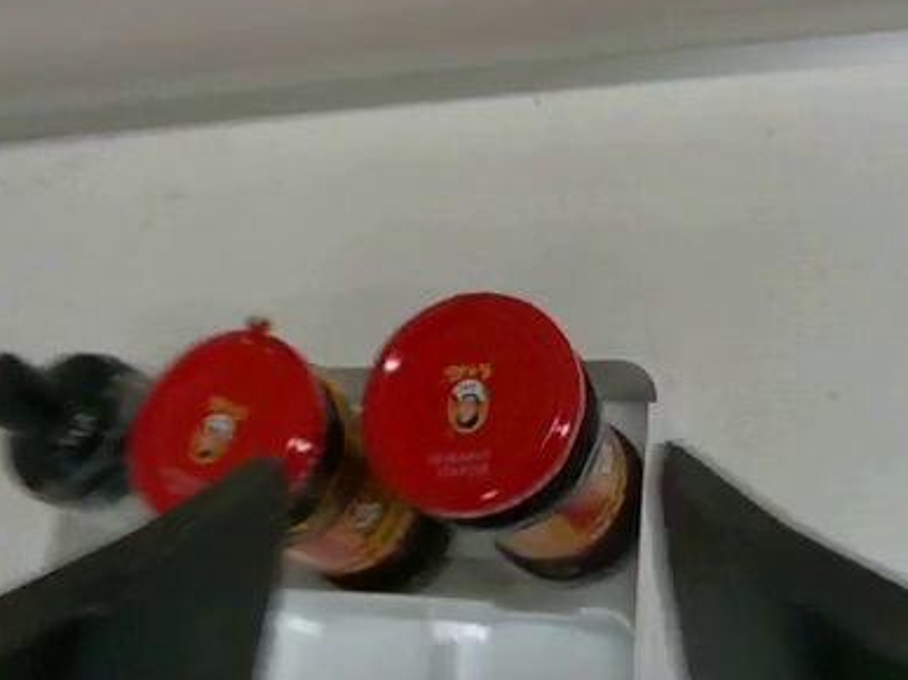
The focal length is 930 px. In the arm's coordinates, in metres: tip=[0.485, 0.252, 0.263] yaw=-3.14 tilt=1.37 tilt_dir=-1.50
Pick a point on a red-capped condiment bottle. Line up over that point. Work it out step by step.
Red-capped condiment bottle: at (486, 432)
Where the gripper would land: (681, 676)
Offset right in the image: about -0.028 m
Offset up in the image: about 0.047 m
Image right, in the arm's axes = (cos(yaw), sin(yaw)) = (cos(-3.14), sin(-3.14)) = (-1.000, -0.002)
Image up, in the arm's axes = (-sin(yaw), cos(yaw)) = (0.002, -1.000)
Move = offset right * image right + offset up * image up = -0.028 * (-1.000, -0.002) + 0.047 * (0.002, -1.000) = (0.028, -0.047) m
New position = tip + move = (0.485, 0.252) + (0.028, -0.047) = (0.513, 0.205) m
Distance to move = sqrt(0.028^2 + (-0.047)^2) = 0.055 m
Already lined up (within 0.02 m)? 0.055 >= 0.02, so no
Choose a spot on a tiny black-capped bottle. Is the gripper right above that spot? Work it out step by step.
Tiny black-capped bottle: at (64, 413)
Where the gripper would land: (681, 676)
Offset right in the image: about -0.190 m
Offset up in the image: about 0.081 m
Image right, in the arm's axes = (cos(yaw), sin(yaw)) = (cos(-3.14), sin(-3.14)) = (-1.000, -0.002)
Image up, in the arm's axes = (-sin(yaw), cos(yaw)) = (0.002, -1.000)
Move = offset right * image right + offset up * image up = -0.190 * (-1.000, -0.002) + 0.081 * (0.002, -1.000) = (0.190, -0.081) m
New position = tip + move = (0.485, 0.252) + (0.190, -0.081) = (0.675, 0.171) m
Distance to move = sqrt(0.190^2 + (-0.081)^2) = 0.207 m
Lined up (within 0.02 m)? 0.207 >= 0.02, so no
